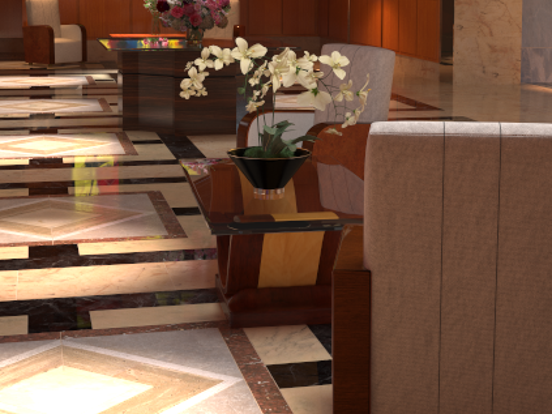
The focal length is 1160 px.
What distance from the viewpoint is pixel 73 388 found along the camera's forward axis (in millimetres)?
3895

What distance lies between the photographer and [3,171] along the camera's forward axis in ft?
26.3

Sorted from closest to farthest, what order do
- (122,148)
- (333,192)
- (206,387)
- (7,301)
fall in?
(206,387), (333,192), (7,301), (122,148)

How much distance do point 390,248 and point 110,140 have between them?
21.8 ft

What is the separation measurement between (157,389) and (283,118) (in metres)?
2.79

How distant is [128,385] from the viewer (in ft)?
12.8

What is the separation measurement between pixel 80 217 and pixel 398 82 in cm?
858

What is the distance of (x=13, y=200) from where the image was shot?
7010 mm

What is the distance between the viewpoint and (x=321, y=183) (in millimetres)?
4788

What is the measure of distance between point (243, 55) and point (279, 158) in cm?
42

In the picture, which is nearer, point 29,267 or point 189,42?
point 29,267

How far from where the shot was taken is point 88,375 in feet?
13.2

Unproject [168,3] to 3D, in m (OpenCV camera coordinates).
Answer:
(-0.92, -1.75, 9.92)

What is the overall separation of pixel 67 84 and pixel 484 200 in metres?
11.7

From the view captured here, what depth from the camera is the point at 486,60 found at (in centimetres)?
1427

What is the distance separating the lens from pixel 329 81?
6.35 meters

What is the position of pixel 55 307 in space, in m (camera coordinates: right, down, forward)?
(-0.89, 0.40, 4.81)

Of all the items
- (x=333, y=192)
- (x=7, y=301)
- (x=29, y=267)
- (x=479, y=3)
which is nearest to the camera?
(x=333, y=192)

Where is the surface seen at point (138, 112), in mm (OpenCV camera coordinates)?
(-1176, -813, 10015)

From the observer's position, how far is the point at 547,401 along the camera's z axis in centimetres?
316

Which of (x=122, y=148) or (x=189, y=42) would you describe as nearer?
(x=122, y=148)

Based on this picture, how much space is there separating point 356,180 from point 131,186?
114 inches
